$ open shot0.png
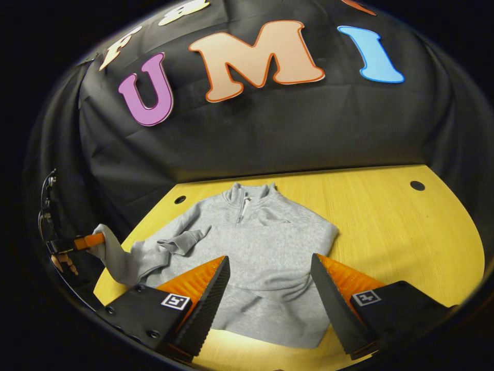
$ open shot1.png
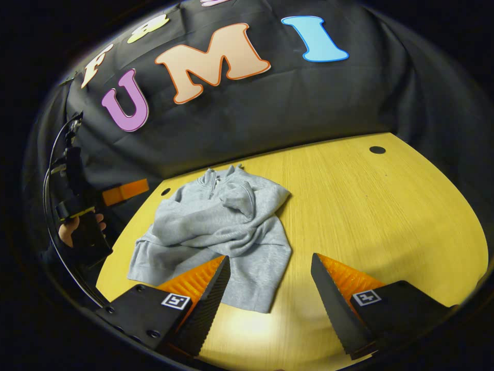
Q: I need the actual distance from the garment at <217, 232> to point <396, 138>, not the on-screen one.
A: ~67.8 centimetres
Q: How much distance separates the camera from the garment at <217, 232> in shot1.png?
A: It's 29.9 centimetres away.
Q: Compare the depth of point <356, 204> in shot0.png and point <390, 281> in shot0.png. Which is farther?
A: Point <356, 204> in shot0.png is more distant.
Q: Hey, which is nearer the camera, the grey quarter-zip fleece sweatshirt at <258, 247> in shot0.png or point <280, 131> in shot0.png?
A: Closer: the grey quarter-zip fleece sweatshirt at <258, 247> in shot0.png
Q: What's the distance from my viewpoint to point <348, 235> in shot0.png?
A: Roughly 28.8 centimetres.
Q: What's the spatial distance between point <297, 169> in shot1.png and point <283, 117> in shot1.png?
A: I'd say 22.2 centimetres.
